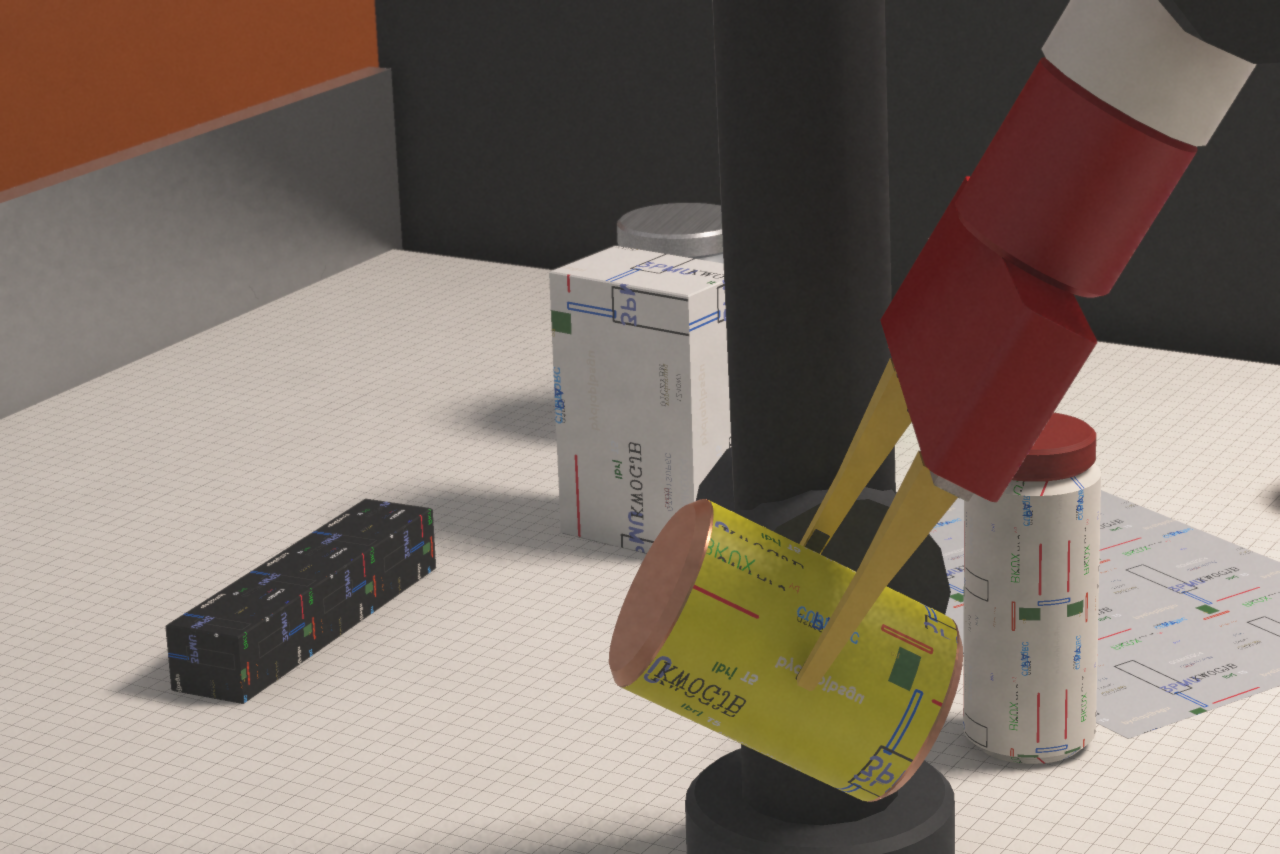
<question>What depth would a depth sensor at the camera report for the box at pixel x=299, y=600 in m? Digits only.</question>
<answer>1.42</answer>
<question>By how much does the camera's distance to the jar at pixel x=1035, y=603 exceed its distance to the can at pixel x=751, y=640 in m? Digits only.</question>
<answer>0.27</answer>
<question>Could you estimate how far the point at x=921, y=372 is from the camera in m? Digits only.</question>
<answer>0.99</answer>
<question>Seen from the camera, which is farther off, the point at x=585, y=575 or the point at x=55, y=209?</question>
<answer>point at x=55, y=209</answer>
